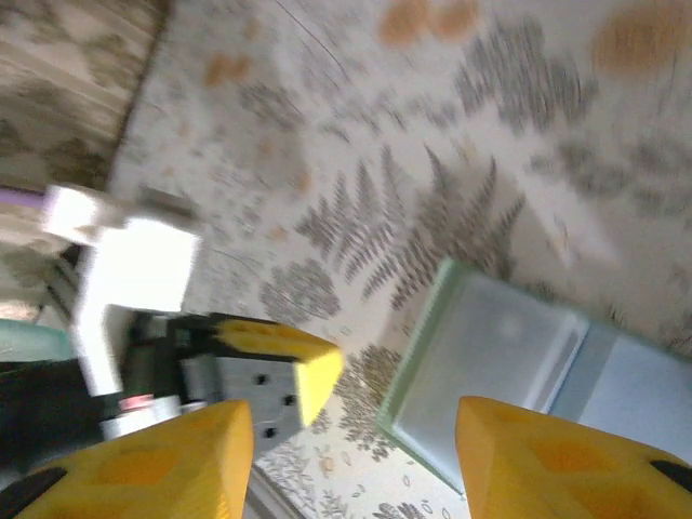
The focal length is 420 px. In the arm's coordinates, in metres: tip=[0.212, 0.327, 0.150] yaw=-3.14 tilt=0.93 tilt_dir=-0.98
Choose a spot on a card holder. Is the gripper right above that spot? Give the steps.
Card holder: pixel (487, 357)
Spot straight below the gripper: (522, 399)
Gap right in the image ≈ -0.014 m
Gap up in the image ≈ 0.020 m
Image right, in the arm's axes = (cos(yaw), sin(yaw)) = (cos(-3.14), sin(-3.14)) = (-1.000, -0.002)
Image up, in the arm's axes = (-sin(yaw), cos(yaw)) = (0.002, -1.000)
Move = gap right · image right + gap up · image up = -0.014 · (-1.000, -0.002) + 0.020 · (0.002, -1.000) = (0.014, -0.020) m
New position = tip + move = (0.212, 0.327) + (0.014, -0.020) = (0.226, 0.307) m
Distance to move = √(0.014² + (-0.020)²) = 0.024 m
Lined up (within 0.02 m)? 0.024 ≥ 0.02, so no
